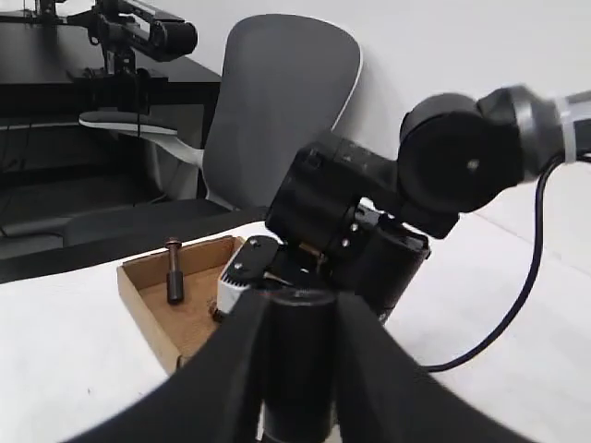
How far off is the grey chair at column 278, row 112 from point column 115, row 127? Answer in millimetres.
That's roughly 448 millimetres.
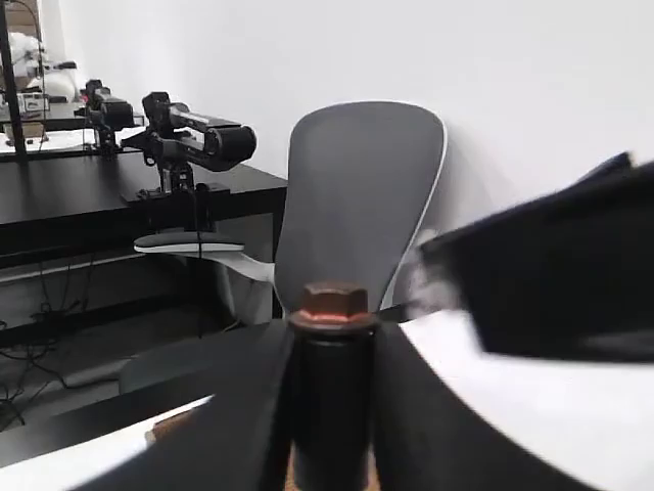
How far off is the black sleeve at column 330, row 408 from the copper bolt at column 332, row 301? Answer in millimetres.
That's roughly 22 millimetres.
